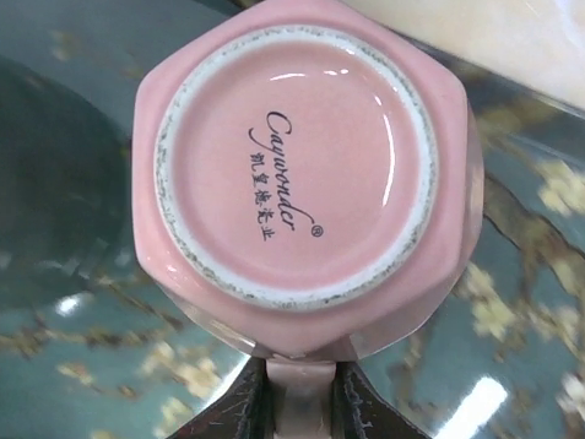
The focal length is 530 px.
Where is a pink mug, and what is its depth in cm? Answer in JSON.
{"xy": [307, 152], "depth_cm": 9.0}
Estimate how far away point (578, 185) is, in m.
0.195
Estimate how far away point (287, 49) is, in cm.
8.8
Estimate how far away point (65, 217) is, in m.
0.167
